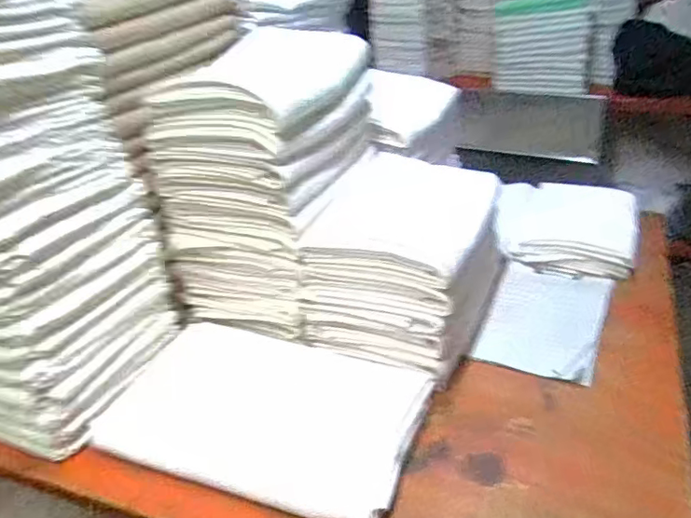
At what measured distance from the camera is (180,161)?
3.130 ft

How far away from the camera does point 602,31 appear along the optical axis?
243.8 centimetres

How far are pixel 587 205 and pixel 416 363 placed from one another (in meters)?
0.78

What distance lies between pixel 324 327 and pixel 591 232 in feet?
2.68

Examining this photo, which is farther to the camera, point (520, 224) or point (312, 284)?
point (520, 224)

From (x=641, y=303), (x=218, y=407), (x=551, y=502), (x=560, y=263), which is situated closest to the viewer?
(x=551, y=502)

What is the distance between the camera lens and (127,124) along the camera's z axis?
3.079ft

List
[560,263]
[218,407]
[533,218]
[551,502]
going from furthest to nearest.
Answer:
[533,218], [560,263], [218,407], [551,502]

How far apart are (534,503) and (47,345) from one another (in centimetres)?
68.5

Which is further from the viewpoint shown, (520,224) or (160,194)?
(520,224)

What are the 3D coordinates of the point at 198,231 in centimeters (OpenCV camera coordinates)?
(-25.2, -4.7, 99.3)

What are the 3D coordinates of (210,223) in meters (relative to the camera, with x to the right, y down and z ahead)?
(-0.228, -0.061, 0.978)

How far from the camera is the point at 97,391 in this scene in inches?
34.21

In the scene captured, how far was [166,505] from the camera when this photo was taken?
30.59 inches

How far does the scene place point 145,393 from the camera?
2.985ft

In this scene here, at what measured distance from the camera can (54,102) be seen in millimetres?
788

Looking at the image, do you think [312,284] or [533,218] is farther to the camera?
[533,218]

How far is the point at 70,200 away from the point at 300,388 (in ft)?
1.43

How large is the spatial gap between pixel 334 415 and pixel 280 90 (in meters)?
0.60

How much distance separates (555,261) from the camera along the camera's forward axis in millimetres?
1191

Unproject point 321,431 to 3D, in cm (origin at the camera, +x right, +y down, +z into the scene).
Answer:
(-3.4, 26.0, 83.9)

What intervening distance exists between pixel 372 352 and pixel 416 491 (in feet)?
0.83

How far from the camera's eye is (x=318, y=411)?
87.3 centimetres
